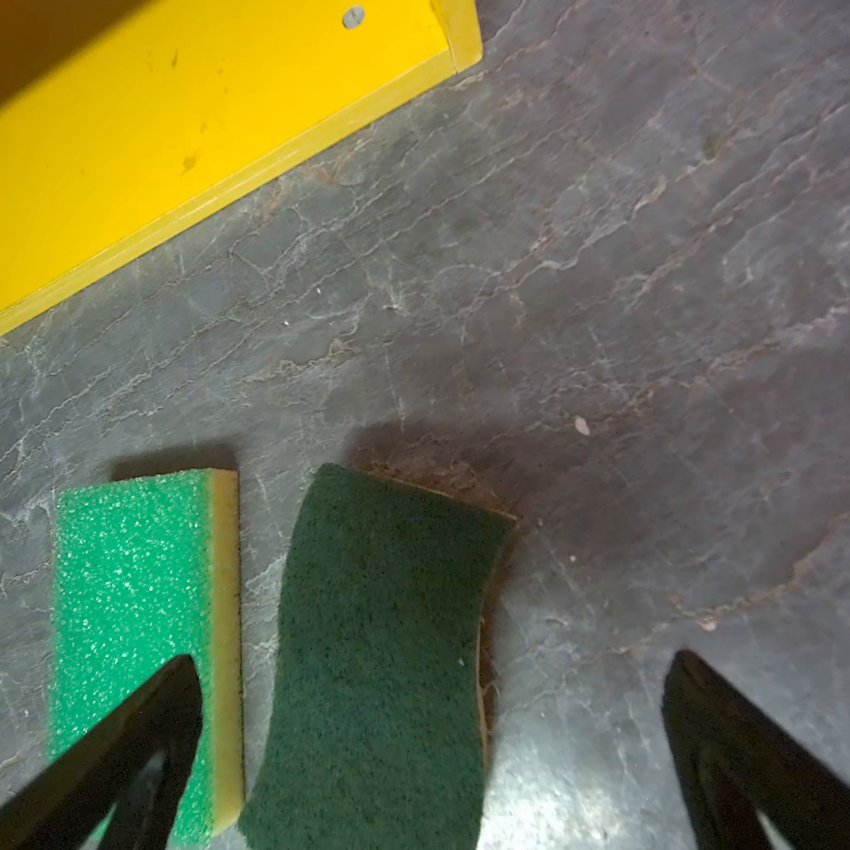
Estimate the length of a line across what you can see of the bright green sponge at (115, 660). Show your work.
Real size: about 7.4 cm
Endpoints: (47, 662), (242, 658)
Size in pixels = sqrt((242 - 47)^2 + (662 - 658)^2) = 195 px
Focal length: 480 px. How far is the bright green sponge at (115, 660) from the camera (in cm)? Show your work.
Depth = focal length * real size / size in pixels = 480 * 7.4 / 195 = 18.2 cm
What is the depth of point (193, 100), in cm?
21.3
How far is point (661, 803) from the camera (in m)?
0.137
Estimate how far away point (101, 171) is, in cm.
22.3
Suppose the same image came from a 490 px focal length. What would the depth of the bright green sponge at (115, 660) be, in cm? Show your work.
Depth = focal length * real size / size in pixels = 490 * 7.4 / 195 = 18.6 cm
